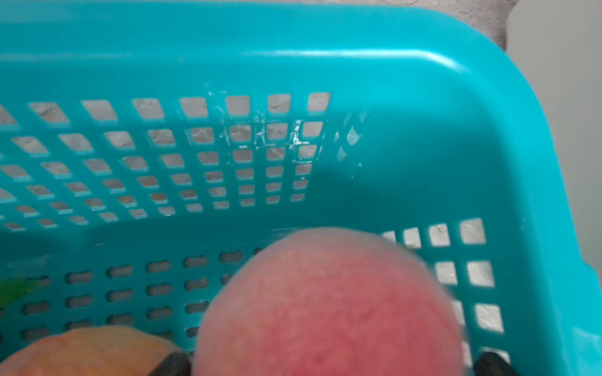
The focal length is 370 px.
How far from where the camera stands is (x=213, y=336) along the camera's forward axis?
0.084 metres

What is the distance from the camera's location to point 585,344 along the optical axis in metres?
0.075

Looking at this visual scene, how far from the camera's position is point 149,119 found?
95 mm

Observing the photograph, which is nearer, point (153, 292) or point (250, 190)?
point (250, 190)

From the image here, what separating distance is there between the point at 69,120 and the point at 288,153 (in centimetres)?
5.8

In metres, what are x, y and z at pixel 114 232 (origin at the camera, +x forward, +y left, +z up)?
(0.160, 0.075, -0.016)

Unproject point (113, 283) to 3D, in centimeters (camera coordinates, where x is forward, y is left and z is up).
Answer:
(16.4, 7.6, -3.6)

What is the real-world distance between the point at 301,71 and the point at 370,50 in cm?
1.7

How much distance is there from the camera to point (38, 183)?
12.1cm

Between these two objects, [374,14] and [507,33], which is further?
[507,33]

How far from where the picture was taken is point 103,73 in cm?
8.0

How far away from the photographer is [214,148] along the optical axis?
11.0cm

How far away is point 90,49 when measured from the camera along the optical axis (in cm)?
7.6

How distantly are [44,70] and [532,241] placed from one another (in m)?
0.108

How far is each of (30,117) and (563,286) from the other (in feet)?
0.409

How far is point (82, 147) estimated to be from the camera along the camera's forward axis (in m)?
0.113

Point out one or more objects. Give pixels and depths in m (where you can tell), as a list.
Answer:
- pink peach [320, 311]
- basket [216, 42]: 0.079 m

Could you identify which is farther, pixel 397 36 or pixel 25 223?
pixel 25 223
